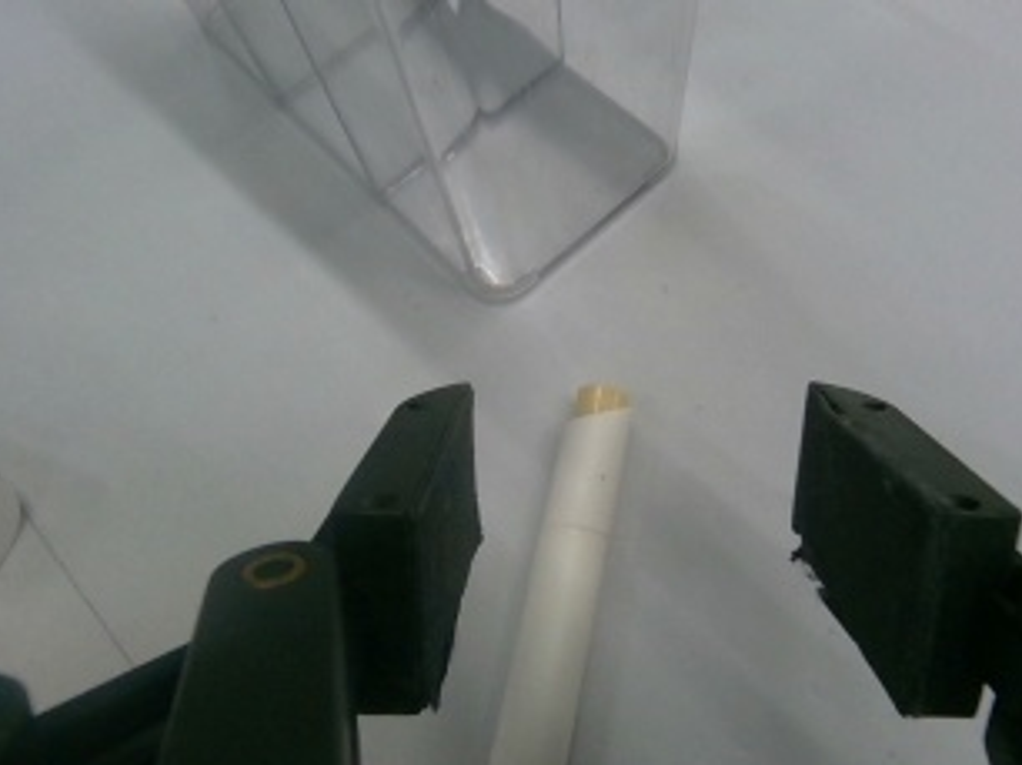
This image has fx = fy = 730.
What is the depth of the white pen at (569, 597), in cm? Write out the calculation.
Real size ≈ 1.3 cm
Edges: (524, 589), (596, 602)
Size in the image = √((596 - 524)² + (602 - 589)²) = 73 px
Distance from the camera = focal length × real size / size in the image = 730 × 1.3 / 73 = 13.0 cm
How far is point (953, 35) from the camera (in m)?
0.180
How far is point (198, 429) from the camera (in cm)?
15.2
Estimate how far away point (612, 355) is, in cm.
15.3
